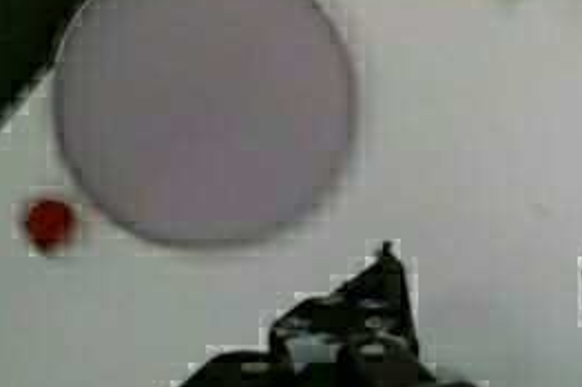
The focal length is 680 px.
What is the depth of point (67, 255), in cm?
47.7
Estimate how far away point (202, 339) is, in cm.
48.3
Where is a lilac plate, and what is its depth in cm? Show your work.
Pixel: (206, 96)
Edges: (54, 98), (355, 98)
Size in the image = 355 - 54 = 301 px
Actual size ≈ 20.8 cm
Depth = focal length · actual size / size in the image = 680 · 20.8 / 301 = 47.0 cm
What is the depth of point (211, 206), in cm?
48.1
